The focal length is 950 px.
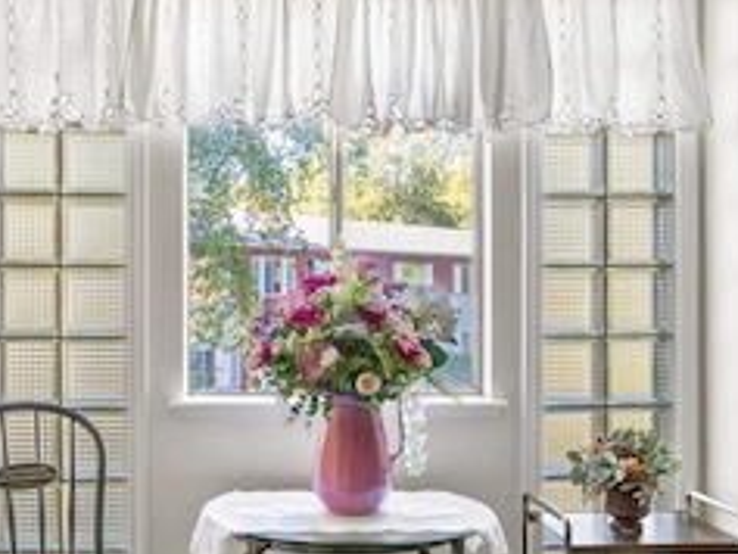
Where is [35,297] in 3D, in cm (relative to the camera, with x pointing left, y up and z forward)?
(101, -6, 280)

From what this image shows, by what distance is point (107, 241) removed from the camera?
282cm

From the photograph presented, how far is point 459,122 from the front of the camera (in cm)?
283

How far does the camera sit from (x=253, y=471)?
2829mm

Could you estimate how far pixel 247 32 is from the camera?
2.76m

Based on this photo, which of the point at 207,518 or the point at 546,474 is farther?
the point at 546,474

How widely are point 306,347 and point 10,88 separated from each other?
3.77 ft

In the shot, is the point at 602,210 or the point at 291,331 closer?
the point at 291,331

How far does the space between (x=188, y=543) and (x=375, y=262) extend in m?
1.02

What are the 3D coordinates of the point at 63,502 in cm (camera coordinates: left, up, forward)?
(92, -68, 278)

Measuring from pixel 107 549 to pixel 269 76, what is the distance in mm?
1493

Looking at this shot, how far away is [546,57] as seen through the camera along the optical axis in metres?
2.87

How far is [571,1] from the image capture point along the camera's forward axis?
2.92m

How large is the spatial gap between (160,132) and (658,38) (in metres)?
1.50

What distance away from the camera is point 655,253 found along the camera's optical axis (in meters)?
3.05

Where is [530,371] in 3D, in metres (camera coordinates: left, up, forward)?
(-0.48, -0.29, 2.94)

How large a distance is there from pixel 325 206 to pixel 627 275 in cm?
96

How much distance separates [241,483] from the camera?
2.82m

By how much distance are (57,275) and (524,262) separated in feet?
4.64

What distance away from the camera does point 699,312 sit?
9.90ft

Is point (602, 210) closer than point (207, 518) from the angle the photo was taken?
No
